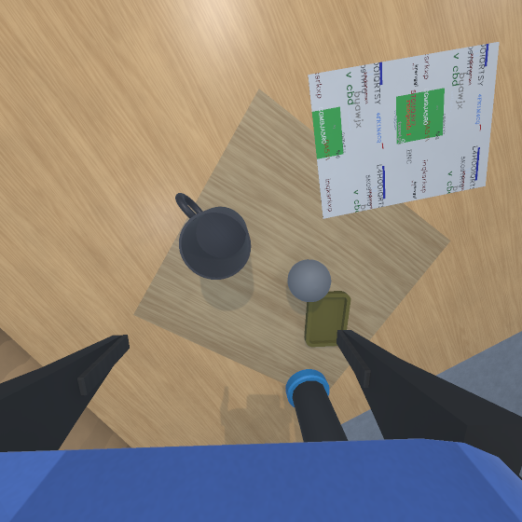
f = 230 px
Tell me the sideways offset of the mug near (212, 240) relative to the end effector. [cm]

Left by 6.1 centimetres

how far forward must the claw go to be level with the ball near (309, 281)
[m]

0.237 metres

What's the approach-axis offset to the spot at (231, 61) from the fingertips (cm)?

28.1 centimetres

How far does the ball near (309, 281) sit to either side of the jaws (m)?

Right by 0.090 metres

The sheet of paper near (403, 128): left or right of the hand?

Right

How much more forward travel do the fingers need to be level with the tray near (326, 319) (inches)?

12.2 inches

